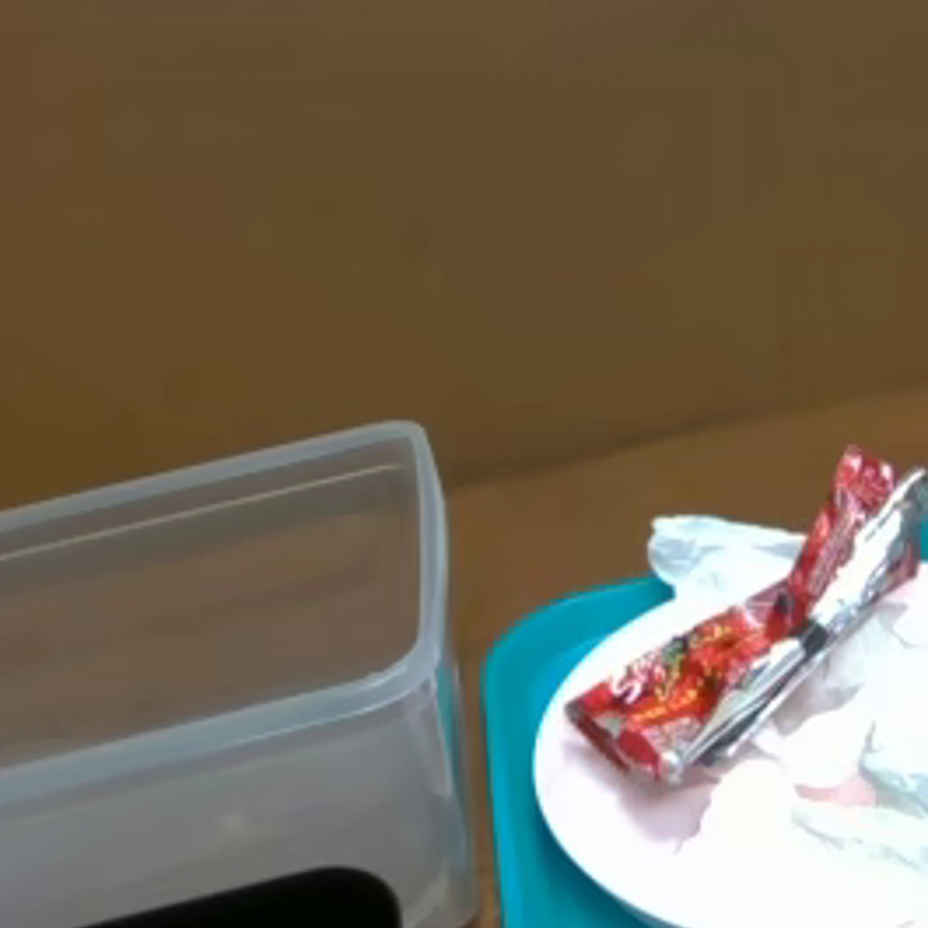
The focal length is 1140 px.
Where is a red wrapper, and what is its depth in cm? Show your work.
Pixel: (639, 712)
Edge pixels: (606, 754), (888, 497)
Span in pixels = √((888 − 606)² + (754 − 497)²) = 382 px
Physical span ≈ 12.1 cm
Depth = focal length × physical span / span in pixels = 1140 × 12.1 / 382 = 36.1 cm
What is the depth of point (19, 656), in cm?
45.2
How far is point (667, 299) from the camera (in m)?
0.589
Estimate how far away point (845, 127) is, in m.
0.556
